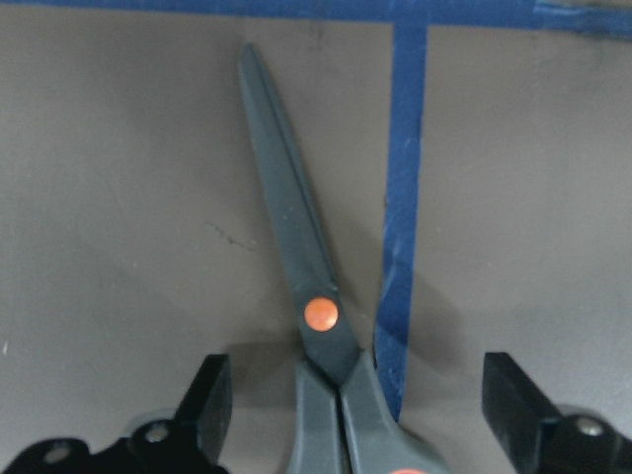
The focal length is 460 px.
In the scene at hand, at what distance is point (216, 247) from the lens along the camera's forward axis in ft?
0.465

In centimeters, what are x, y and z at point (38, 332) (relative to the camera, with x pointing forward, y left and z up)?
(14.2, 8.8, -3.0)

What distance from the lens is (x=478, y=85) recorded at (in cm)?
13.9

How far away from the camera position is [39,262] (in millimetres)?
139

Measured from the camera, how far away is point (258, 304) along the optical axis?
0.145 m

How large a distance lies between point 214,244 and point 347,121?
55 mm

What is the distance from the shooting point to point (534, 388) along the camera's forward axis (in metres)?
0.113

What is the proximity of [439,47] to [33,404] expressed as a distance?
0.549 ft

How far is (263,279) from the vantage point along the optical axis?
14.4 centimetres

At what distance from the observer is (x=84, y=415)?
147 mm

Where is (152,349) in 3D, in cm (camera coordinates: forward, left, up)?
(14.5, 5.4, -3.6)

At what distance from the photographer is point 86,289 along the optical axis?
141mm

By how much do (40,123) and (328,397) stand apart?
0.383ft

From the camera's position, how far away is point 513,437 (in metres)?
0.112

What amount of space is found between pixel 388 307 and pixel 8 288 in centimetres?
11.7

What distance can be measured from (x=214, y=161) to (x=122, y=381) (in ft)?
0.249

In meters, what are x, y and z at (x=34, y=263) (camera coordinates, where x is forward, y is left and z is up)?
(0.139, 0.088, -0.008)

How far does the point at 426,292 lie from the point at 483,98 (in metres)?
0.062
